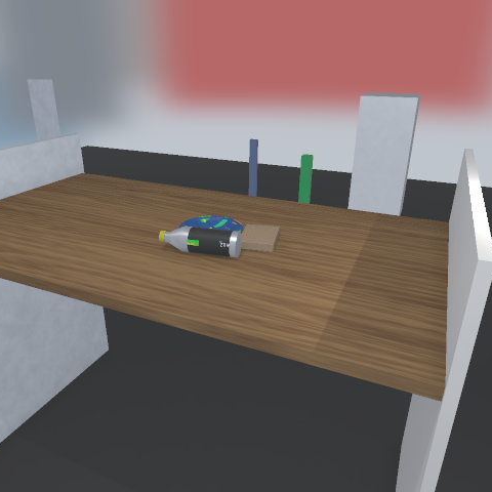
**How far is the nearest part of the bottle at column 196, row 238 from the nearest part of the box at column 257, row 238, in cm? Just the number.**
1.5

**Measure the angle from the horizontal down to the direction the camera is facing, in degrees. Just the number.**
24

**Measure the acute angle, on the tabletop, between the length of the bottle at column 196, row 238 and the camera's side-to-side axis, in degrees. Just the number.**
13

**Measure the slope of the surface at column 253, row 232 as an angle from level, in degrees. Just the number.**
0

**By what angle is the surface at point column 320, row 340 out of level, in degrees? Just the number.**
0

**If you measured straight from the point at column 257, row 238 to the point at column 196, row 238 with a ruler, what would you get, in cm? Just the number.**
16.4

